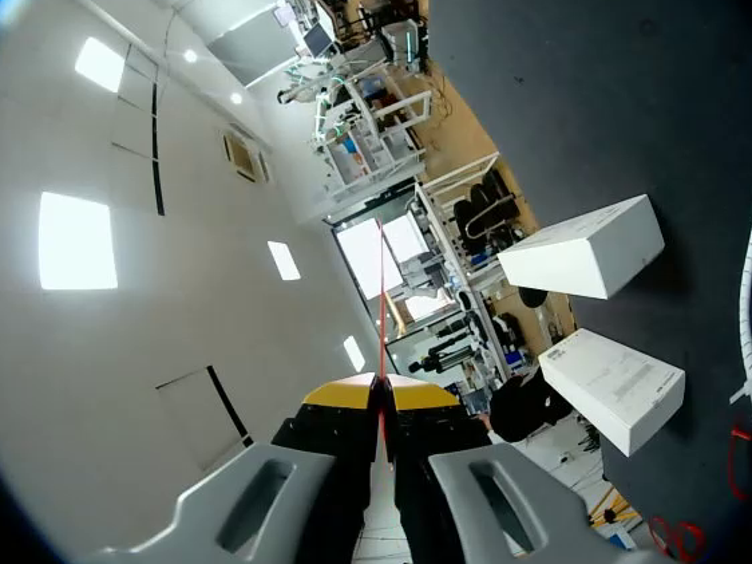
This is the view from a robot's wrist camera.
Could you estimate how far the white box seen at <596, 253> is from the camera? 8 inches
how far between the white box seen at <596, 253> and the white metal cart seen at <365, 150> 185 inches
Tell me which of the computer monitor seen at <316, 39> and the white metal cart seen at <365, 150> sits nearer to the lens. the computer monitor
